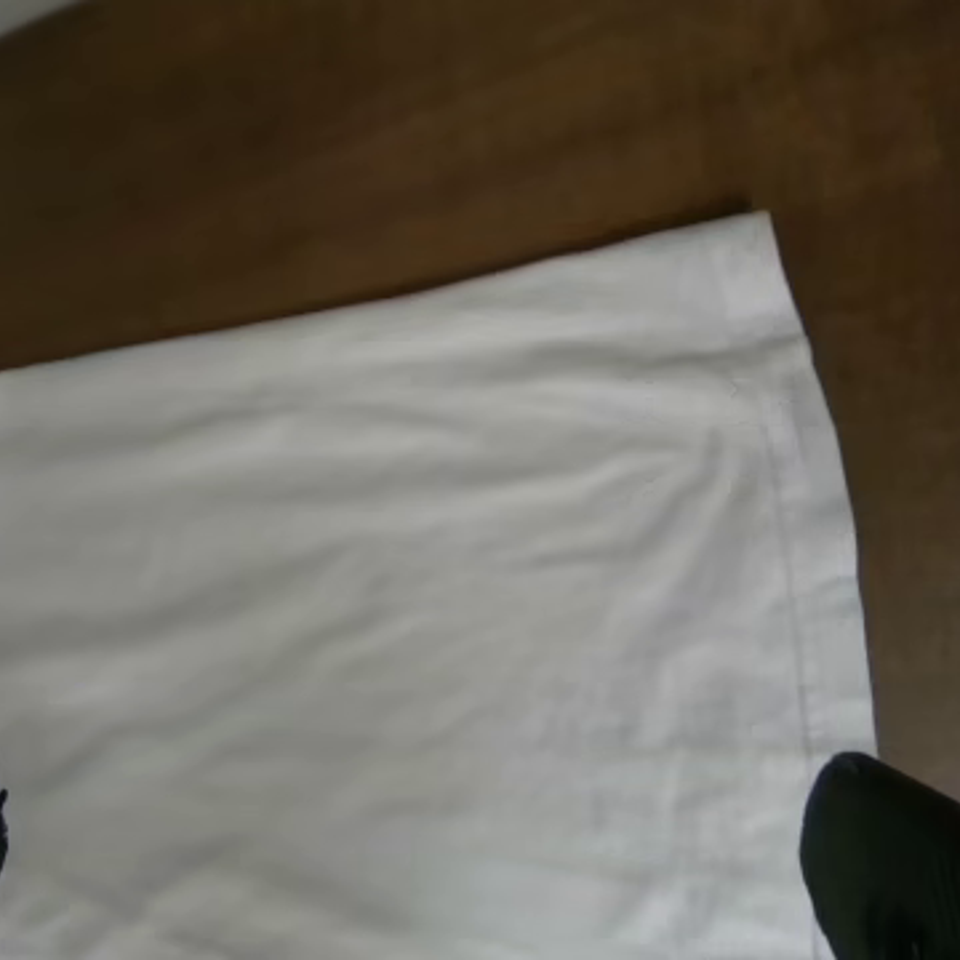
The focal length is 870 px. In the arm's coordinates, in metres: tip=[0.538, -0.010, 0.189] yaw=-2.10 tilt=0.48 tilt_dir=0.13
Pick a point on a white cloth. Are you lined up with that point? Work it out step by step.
White cloth: at (361, 585)
Spot straight below the gripper: (588, 552)
Gap right in the picture: about -0.078 m
Gap up in the picture: about -0.015 m
Picture right, in the arm's axes = (cos(yaw), sin(yaw)) = (cos(-2.10), sin(-2.10)) = (-0.505, -0.863)
Picture up, in the arm's axes = (-sin(yaw), cos(yaw)) = (0.863, -0.505)
Move = gap right * picture right + gap up * picture up = -0.078 * (-0.505, -0.863) + (-0.015) * (0.863, -0.505) = (0.026, 0.075) m
Target = tip + move = (0.538, -0.010) + (0.026, 0.075) = (0.564, 0.065) m
Distance to move = sqrt(0.026^2 + 0.075^2) = 0.079 m
Lined up (within 0.02 m)? 0.079 >= 0.02, so no
